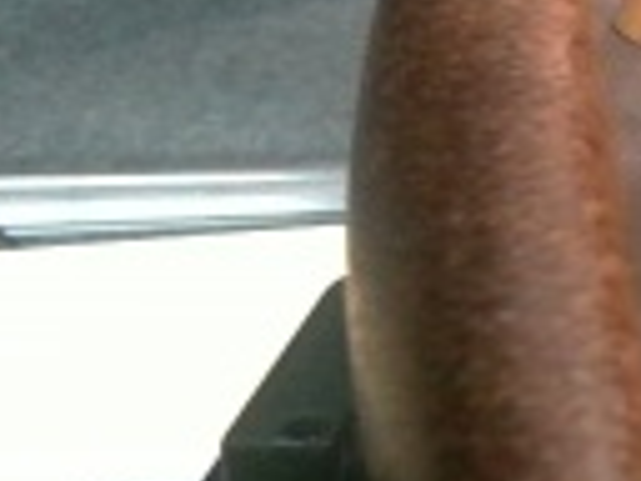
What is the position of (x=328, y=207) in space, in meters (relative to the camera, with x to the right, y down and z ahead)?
(0.015, -0.038, 1.307)

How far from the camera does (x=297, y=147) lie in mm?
1370

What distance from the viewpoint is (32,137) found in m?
1.299

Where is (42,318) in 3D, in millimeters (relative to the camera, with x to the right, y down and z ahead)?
(-77, 23, 340)

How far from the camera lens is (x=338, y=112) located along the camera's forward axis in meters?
1.435

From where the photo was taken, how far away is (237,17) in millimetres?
1537

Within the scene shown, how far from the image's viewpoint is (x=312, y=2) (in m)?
1.599

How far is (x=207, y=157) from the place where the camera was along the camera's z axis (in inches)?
52.35

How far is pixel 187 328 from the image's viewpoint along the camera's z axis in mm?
344

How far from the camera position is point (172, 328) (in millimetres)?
343

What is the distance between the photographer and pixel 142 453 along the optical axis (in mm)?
297
